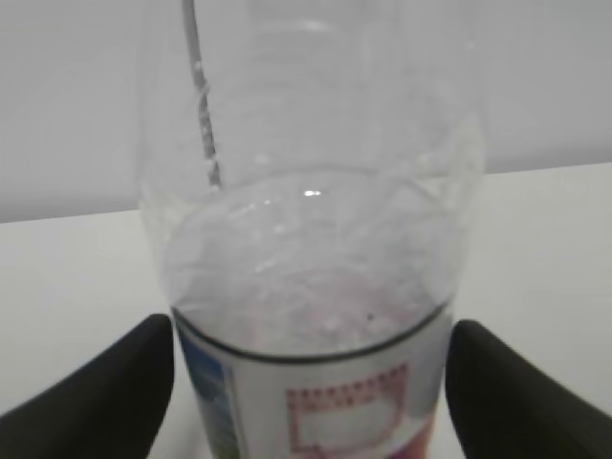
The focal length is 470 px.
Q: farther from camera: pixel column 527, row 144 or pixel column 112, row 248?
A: Pixel column 527, row 144
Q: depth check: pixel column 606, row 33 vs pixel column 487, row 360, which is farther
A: Pixel column 606, row 33
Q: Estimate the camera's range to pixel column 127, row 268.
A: Approximately 287 millimeters
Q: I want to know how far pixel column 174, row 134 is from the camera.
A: Approximately 326 millimeters
